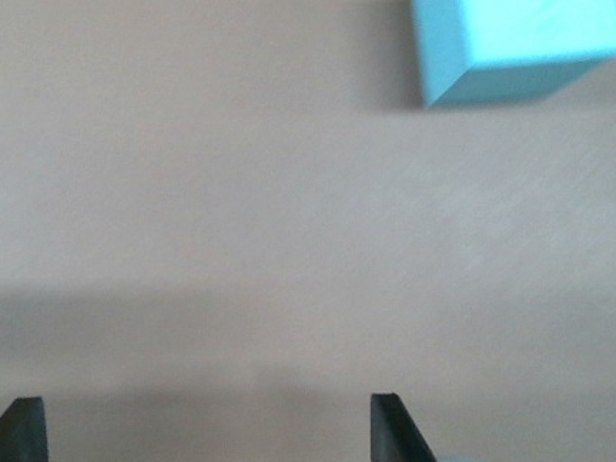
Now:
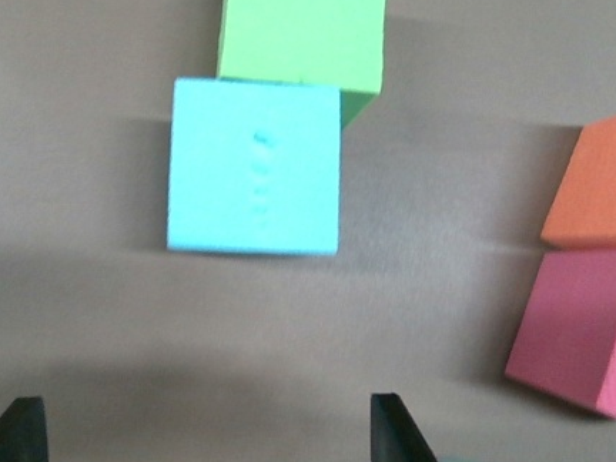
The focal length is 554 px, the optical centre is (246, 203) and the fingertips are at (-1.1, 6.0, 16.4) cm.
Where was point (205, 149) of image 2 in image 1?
out of view
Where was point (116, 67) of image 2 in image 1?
out of view
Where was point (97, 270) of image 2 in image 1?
[363, 137]
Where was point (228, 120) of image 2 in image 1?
out of view
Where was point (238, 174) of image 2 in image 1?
out of view
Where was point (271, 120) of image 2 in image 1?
out of view
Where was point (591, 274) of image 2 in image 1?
out of view
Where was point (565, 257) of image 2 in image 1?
out of view
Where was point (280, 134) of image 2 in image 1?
out of view
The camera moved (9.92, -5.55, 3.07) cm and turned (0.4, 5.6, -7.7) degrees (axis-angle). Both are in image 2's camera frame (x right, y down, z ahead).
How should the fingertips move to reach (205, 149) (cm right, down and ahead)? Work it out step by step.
Match in image 1: out of view, so can't triangulate
Depth by eye ≈ 19.1 cm
Right of the camera = (x - centre x) * depth / focal length = (205 - 246) * 19.1 / 554 = -1.4 cm
Down from the camera = (y - centre y) * depth / focal length = (149 - 203) * 19.1 / 554 = -1.9 cm
From the fingertips = (right, down, depth) - fingertips = (-1.4, -1.9, 19.1) - (-1.1, 6.0, 16.4) = (-0.3, -7.9, 2.7) cm
Is that point where the fingertips would close? no
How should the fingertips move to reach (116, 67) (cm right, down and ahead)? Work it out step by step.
Match in image 1: out of view, so can't triangulate
Depth by eye ≈ 25.6 cm
Right of the camera = (x - centre x) * depth / focal length = (116 - 246) * 25.6 / 554 = -6.0 cm
Down from the camera = (y - centre y) * depth / focal length = (67 - 203) * 25.6 / 554 = -6.3 cm
From the fingertips = (right, down, depth) - fingertips = (-6.0, -6.3, 25.6) - (-1.1, 6.0, 16.4) = (-4.9, -12.3, 9.2) cm
Is that point where the fingertips would close? no
